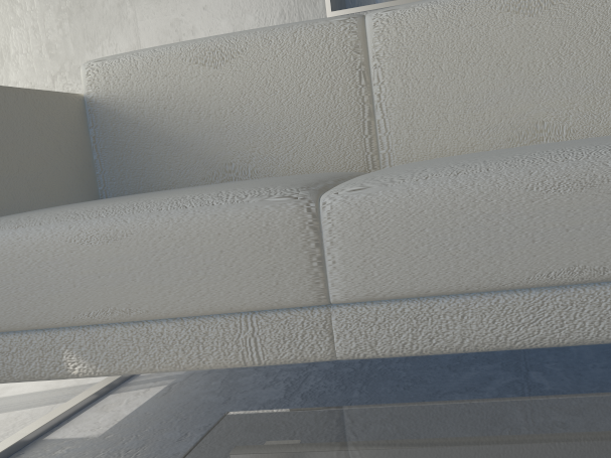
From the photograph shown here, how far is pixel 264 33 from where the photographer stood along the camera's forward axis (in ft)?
5.49

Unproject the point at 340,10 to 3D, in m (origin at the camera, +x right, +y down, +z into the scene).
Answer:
(0.07, -0.45, 1.87)

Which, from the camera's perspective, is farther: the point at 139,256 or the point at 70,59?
the point at 70,59

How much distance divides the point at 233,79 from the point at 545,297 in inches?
33.5

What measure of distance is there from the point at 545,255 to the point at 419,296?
0.15 meters

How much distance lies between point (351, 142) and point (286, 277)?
0.63 m

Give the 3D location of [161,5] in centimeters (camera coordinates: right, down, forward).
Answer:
(-31, -48, 195)

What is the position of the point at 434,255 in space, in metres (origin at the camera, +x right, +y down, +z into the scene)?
(0.15, 0.03, 1.04)

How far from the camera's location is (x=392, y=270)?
105 centimetres

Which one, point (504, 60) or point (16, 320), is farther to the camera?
point (504, 60)

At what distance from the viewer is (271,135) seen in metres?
1.68

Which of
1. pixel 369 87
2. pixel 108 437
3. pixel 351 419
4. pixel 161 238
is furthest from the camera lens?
pixel 369 87

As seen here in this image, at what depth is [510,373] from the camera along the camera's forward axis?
1.53m

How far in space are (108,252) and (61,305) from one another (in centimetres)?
10

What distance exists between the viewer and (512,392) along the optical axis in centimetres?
142

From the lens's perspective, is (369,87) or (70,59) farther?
(70,59)

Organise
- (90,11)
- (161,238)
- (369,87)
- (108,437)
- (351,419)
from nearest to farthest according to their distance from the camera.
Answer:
(351,419), (161,238), (108,437), (369,87), (90,11)

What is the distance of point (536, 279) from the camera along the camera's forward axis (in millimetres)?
1017

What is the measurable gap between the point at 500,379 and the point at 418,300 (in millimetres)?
501

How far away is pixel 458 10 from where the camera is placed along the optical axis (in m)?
1.60

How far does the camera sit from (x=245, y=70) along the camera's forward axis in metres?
1.68

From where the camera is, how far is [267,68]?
167 centimetres

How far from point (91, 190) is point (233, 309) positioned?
29.6 inches
